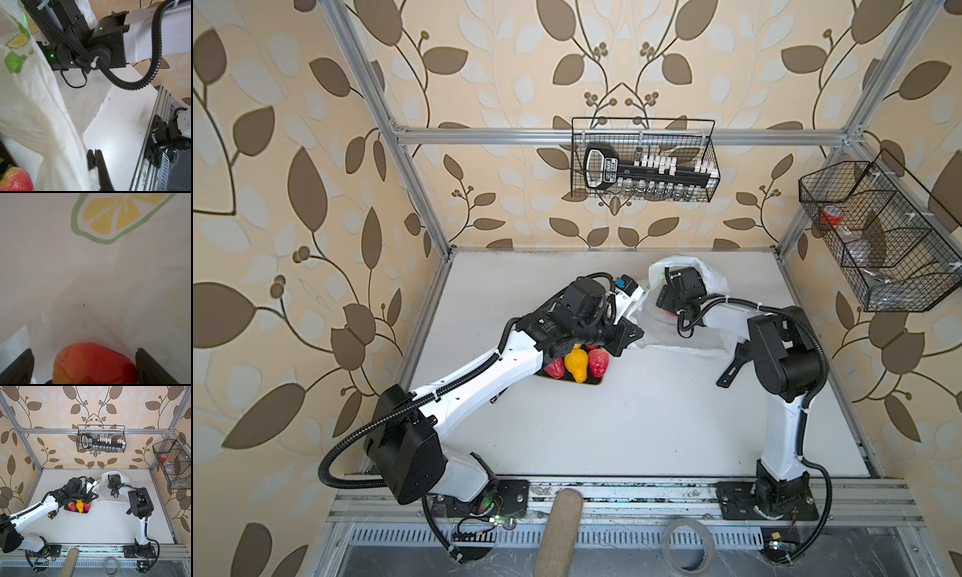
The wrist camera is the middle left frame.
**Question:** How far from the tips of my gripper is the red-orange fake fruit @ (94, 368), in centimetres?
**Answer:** 1.4 cm

